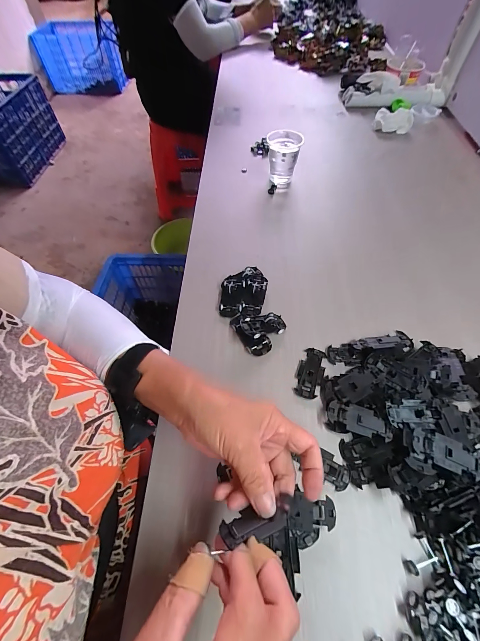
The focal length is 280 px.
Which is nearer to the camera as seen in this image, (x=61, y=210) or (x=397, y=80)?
(x=397, y=80)

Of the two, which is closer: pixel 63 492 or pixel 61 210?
pixel 63 492

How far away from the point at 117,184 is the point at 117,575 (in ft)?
6.621

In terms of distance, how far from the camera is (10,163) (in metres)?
1.708

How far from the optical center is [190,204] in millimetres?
1476

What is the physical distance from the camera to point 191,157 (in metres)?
1.528

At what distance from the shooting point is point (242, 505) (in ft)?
0.736

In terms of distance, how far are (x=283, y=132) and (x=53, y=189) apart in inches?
73.71

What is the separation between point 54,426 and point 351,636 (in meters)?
0.285

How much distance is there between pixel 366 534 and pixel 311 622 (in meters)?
0.081

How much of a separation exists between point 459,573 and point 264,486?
0.606 feet

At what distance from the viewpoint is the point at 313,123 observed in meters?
0.625

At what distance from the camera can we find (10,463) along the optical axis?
175mm

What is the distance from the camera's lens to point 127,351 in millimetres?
287

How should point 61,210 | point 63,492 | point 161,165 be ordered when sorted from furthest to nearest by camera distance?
point 61,210 > point 161,165 > point 63,492

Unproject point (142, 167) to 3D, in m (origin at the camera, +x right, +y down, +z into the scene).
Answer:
(-0.634, -0.992, 1.852)

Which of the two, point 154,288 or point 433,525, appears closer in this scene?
point 433,525

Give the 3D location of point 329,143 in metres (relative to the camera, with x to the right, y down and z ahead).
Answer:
(0.191, -0.378, 0.609)

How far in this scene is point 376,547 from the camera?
256mm

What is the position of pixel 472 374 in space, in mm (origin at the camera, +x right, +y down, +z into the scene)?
(260, 60, 318)

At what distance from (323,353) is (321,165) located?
473 millimetres

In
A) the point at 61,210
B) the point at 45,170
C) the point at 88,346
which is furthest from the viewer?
the point at 45,170

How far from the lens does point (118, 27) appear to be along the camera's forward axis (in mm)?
1040
